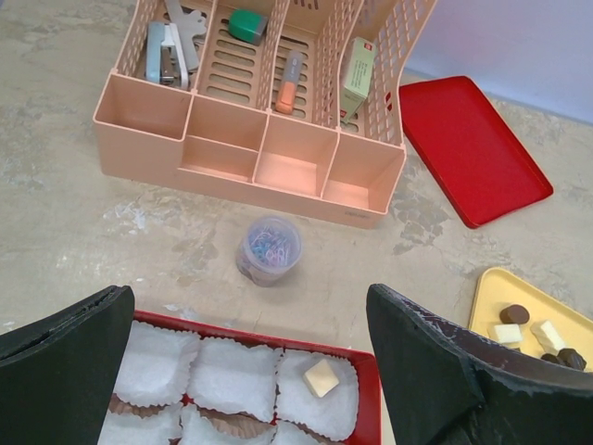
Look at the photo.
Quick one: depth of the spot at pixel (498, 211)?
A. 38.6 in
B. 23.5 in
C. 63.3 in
B.
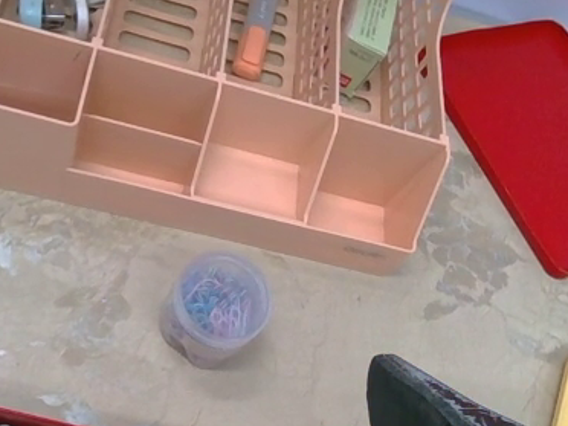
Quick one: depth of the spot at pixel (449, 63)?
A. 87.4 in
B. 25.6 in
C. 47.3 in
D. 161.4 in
B.
